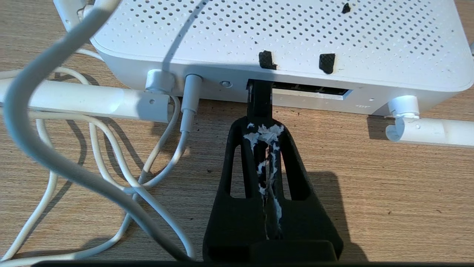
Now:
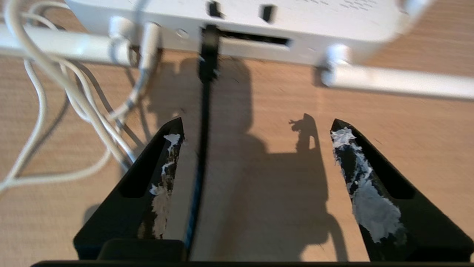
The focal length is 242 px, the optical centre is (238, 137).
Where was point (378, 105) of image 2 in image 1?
[448, 161]
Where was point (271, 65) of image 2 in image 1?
[320, 115]
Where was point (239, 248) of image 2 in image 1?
out of view
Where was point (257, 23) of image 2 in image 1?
[315, 75]
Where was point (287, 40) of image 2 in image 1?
[345, 91]
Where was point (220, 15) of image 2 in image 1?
[275, 67]
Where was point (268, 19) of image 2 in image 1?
[326, 69]
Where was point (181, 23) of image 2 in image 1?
[227, 75]
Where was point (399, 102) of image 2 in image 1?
[472, 157]
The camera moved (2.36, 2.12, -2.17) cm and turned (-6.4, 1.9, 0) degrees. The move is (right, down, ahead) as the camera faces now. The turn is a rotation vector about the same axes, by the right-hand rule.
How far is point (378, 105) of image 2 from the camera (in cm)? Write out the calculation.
Match in image 1: (448, 161)
Lens distortion: small
Without the rotation = (448, 161) rotated by (6.4, -1.9, 0) degrees = (433, 134)
Shift in x = 433 - 378 = 55 px
Pixels from centre = 433 - 238 = 195 px
Depth = (focal length * move right - pixels from centre * move ahead) / shift = (242 * 2.36 - 195 * (-2.17)) / 55 = (571.12 - (-423.15)) / 55 = 994.27 / 55 = 18.1 cm
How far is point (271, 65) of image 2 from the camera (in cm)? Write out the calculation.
Match in image 1: (320, 115)
Lens distortion: small
Without the rotation = (320, 115) rotated by (6.4, -1.9, 0) degrees = (312, 88)
Shift in x = 312 - 271 = 41 px
Pixels from centre = 312 - 238 = 74 px
Depth = (focal length * move right - pixels from centre * move ahead) / shift = (242 * 2.36 - 74 * (-2.17)) / 41 = (571.12 - (-160.58)) / 41 = 731.7 / 41 = 17.8 cm
